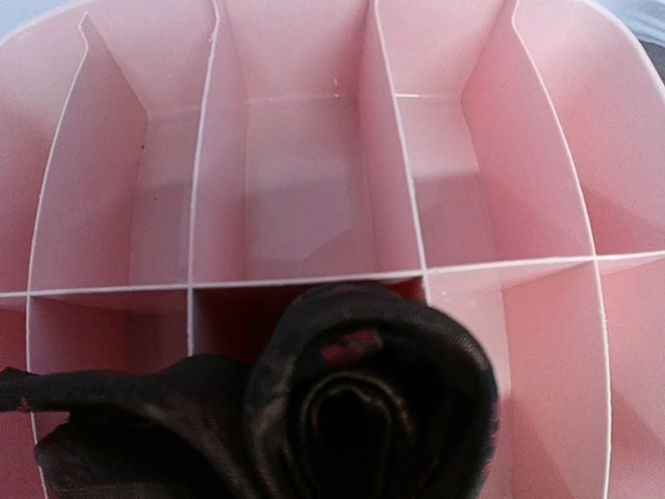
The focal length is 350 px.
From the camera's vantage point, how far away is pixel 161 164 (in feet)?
0.587

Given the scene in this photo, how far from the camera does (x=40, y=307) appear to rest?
0.311 ft

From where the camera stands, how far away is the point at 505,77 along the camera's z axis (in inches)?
5.95

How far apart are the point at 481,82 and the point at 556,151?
0.075 meters

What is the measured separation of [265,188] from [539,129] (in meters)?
0.139

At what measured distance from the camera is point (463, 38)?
0.509ft

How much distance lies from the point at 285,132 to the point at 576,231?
0.516 ft

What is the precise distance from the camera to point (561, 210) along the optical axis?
127 millimetres

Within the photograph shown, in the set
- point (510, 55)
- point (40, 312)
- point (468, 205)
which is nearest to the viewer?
point (40, 312)

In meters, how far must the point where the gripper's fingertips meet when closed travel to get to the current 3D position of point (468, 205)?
0.142

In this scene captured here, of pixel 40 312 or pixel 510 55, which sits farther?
pixel 510 55

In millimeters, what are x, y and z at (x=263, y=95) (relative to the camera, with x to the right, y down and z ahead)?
(-47, -99, 191)

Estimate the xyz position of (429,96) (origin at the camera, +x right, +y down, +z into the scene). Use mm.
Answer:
(55, -104, 201)

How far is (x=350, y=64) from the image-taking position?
171 millimetres

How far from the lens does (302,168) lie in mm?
183

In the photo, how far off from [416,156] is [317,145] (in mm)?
56

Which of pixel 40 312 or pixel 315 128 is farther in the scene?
pixel 315 128

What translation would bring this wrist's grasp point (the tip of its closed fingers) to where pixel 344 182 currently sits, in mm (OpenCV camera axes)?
(0, -93, 88)

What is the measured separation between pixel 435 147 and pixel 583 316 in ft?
0.411

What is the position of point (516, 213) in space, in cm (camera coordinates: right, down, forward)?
(8.8, -2.3, 16.1)

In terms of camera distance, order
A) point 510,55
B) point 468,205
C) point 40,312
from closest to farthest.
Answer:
point 40,312, point 510,55, point 468,205

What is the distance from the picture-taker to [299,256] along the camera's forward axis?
0.170m

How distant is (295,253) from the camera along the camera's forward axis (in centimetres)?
17.1

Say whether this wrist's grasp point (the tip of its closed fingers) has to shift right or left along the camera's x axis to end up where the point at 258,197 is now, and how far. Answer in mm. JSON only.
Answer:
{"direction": "left", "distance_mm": 45}

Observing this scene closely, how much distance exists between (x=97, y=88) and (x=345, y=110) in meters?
0.139
